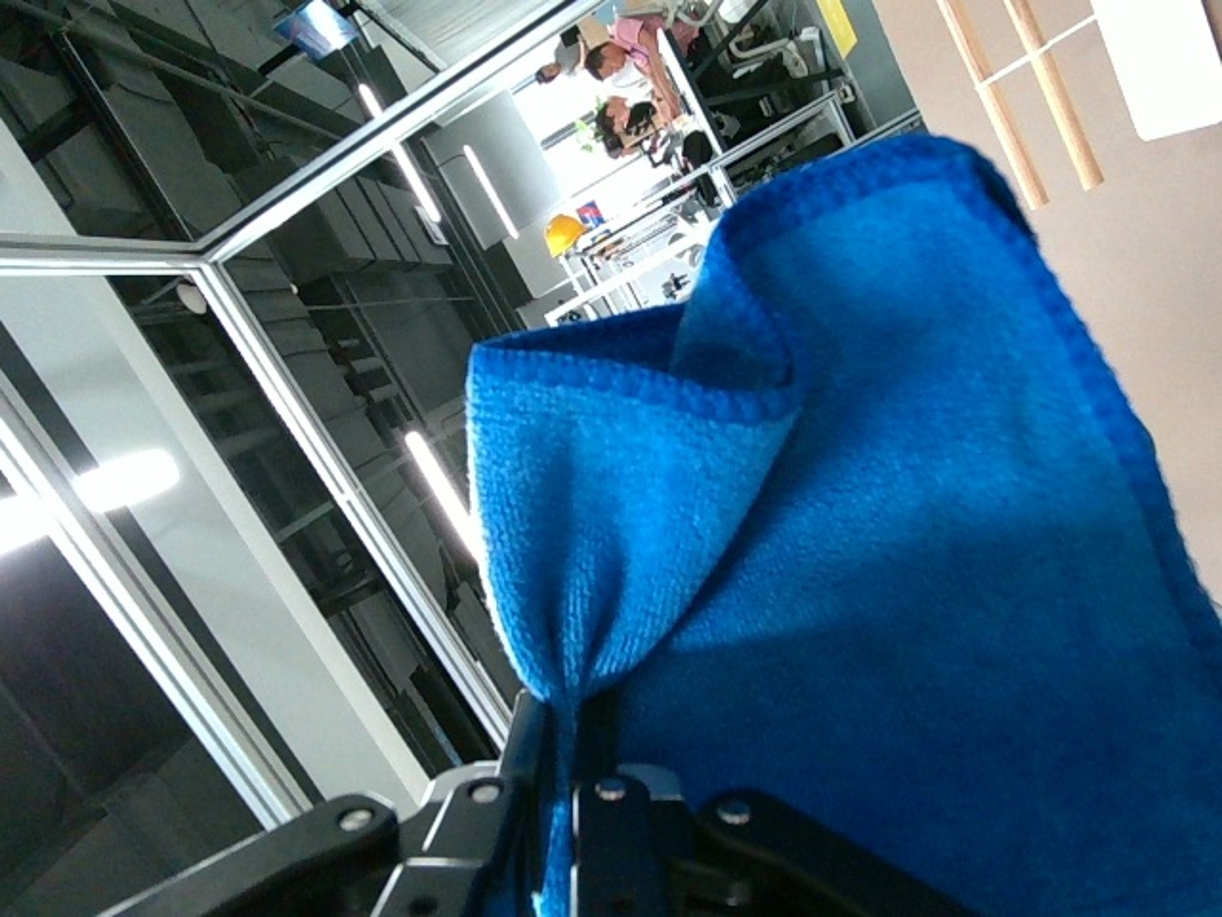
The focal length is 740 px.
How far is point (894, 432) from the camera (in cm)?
13.8
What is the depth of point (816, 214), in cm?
13.7
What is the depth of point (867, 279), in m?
0.137
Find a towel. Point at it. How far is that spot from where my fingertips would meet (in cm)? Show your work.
Where the fingertips would meet: at (567, 730), depth ≈ 16.4 cm
Towel: at (833, 511), depth ≈ 13.9 cm
Forward = object depth − fingertip depth = 13.9 − 16.4 = -2.5 cm
Right of the fingertips ≈ 5.2 cm
Down from the fingertips ≈ -5.0 cm
Distance = √(forward² + right² + down²) = √((-2.5)² + 5.2² + (-5.0)²) = 7.6 cm
